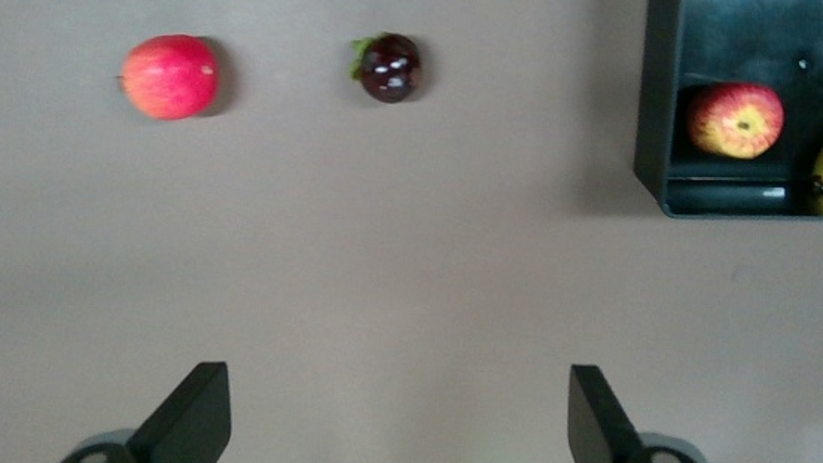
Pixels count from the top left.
Prompt: If an outpainting tool extended the scene outward past the apple, away from the plain pinkish-red round fruit at 170,76, which border would grow, left or right?
Response: right

Prompt: Suppose the apple gets bumped leftward in the photo. Does that move it toward the centre?
Response: yes

Prompt: If the camera panned left, would the plain pinkish-red round fruit at 170,76's distance from the centre of the view grow?
Response: no

